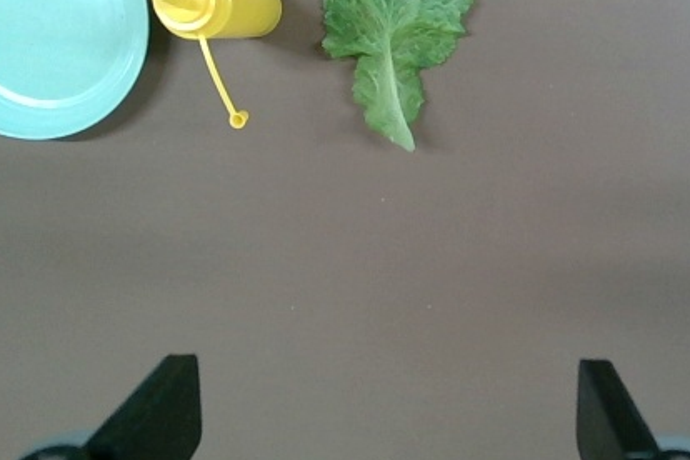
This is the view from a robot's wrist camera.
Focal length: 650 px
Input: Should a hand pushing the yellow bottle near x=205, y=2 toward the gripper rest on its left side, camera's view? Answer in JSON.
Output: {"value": "yes"}
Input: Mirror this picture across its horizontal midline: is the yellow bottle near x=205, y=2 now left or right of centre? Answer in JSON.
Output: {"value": "left"}
